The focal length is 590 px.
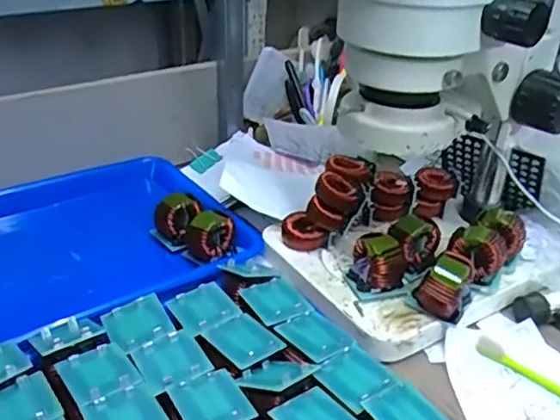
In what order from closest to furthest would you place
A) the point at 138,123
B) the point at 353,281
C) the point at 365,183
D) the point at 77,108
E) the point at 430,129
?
the point at 430,129, the point at 353,281, the point at 365,183, the point at 77,108, the point at 138,123

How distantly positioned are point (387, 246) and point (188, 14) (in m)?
1.270

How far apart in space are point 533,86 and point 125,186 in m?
0.476

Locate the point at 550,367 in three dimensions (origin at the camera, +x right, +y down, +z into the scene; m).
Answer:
(0.224, 0.131, 0.485)

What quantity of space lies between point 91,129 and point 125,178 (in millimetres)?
77

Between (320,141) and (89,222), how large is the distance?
0.993 feet

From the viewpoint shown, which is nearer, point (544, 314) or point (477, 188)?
point (544, 314)

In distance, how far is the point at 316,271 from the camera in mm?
552

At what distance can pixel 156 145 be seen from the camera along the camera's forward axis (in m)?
0.835

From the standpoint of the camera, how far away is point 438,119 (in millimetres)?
467

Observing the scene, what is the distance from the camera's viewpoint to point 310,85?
80.7cm

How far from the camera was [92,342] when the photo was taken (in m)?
0.425

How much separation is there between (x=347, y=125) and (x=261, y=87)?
36.5 centimetres

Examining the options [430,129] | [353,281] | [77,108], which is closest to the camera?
[430,129]

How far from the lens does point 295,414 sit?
38.3 cm

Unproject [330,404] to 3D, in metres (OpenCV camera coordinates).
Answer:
(0.034, 0.132, 0.397)

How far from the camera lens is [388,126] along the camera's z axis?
18.02 inches

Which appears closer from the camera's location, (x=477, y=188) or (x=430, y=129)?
(x=430, y=129)

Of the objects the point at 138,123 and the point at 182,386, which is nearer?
the point at 182,386

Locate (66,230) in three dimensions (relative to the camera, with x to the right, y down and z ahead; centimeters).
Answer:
(-25.2, 2.4, 69.4)

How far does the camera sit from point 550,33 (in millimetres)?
533

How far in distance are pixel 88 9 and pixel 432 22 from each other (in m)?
1.093

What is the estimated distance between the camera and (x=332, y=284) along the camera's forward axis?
1.769ft
